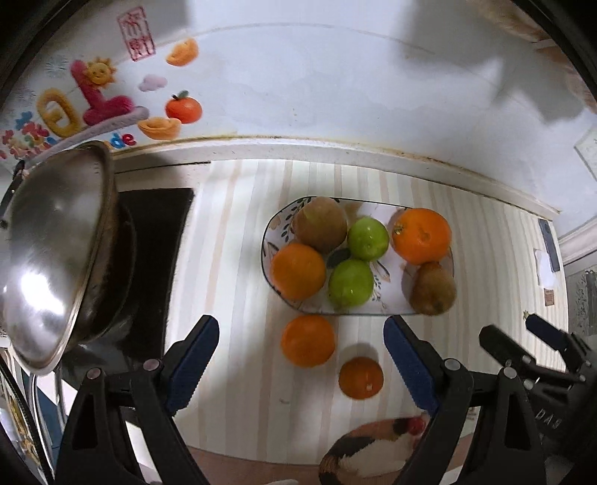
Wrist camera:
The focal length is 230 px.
distance between the striped worktop @ x=231, y=284 and the spot at x=275, y=219 ... 10.3 centimetres
distance between the spot at x=409, y=270 and the spot at x=256, y=357 ... 23.9 centimetres
distance between the spot at x=317, y=390 and the spot at x=428, y=266 ... 20.7 centimetres
distance between the spot at x=270, y=293 and the spot at x=331, y=157 ... 23.1 centimetres
depth of the striped worktop @ x=231, y=284 ... 29.2 centimetres
the spot at x=331, y=157 z-depth ... 34.4 centimetres
larger camera distance the spot at x=409, y=270 or the spot at x=317, y=390 ... the spot at x=409, y=270
